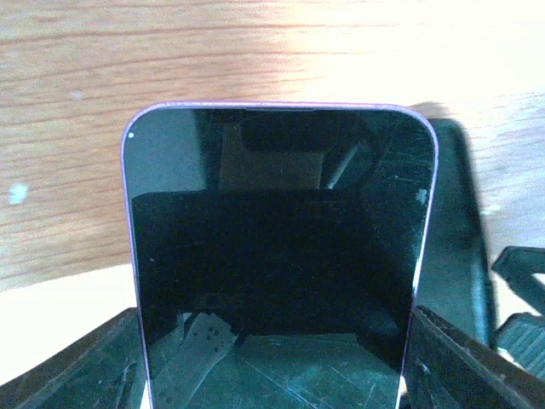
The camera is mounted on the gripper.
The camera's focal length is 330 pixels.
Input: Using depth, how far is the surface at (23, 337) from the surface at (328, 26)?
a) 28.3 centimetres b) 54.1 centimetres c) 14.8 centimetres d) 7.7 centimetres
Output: c
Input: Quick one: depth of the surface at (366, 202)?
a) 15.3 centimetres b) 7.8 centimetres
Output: b
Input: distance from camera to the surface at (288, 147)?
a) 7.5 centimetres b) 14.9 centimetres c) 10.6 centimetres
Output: a
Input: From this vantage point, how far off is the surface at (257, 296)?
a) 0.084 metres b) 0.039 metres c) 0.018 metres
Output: a
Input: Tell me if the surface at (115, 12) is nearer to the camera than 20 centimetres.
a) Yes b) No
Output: a
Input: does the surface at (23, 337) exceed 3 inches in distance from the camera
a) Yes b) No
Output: a
